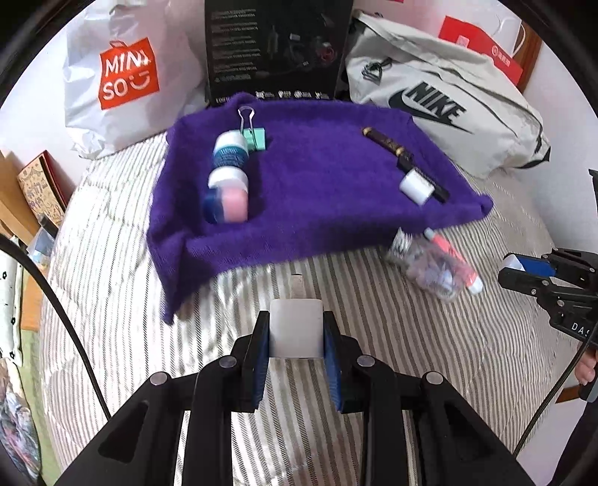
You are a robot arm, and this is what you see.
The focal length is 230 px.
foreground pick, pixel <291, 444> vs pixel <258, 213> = pixel <291, 444>
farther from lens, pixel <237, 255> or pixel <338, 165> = pixel <338, 165>
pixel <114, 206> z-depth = 8 in
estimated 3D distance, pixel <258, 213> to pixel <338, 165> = 4 in
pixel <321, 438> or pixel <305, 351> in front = pixel <305, 351>
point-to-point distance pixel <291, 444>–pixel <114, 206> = 12 in
